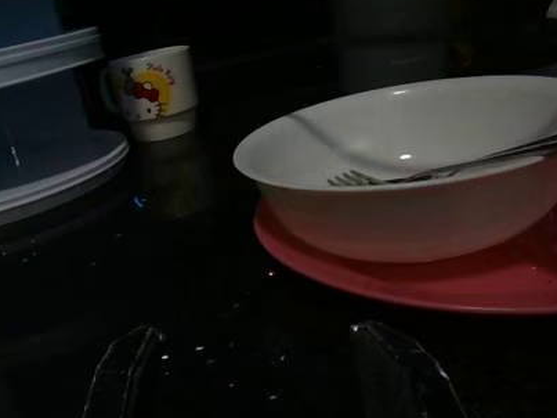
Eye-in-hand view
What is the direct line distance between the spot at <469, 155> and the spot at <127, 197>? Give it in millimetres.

247 millimetres

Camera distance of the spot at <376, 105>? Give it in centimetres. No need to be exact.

33 centimetres

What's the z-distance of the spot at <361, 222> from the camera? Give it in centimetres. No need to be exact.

22 centimetres

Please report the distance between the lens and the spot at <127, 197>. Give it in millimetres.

425 millimetres

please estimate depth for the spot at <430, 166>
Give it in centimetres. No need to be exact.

31 centimetres

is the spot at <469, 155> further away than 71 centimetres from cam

no

